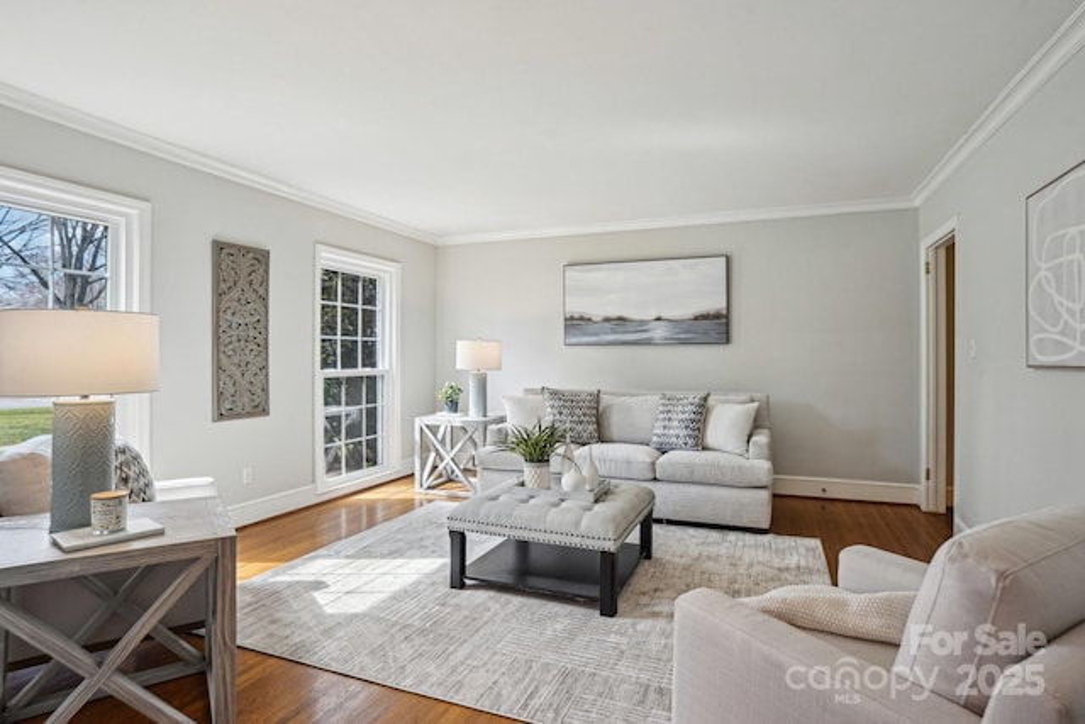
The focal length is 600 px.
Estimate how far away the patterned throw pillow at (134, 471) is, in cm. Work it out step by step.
Edge pixels: (126, 441), (132, 503)
Physical size ≈ 25.6 cm
Size in the image = √((132 - 126)² + (503 - 441)²) = 62 px
Distance from the camera = focal length · physical size / size in the image = 600 · 25.6 / 62 = 247.7 cm
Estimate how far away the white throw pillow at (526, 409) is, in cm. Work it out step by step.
Edge pixels: (504, 410), (545, 410)
Physical size ≈ 35.0 cm
Size in the image = 545 - 504 = 41 px
Distance from the camera = focal length · physical size / size in the image = 600 · 35.0 / 41 = 512.2 cm
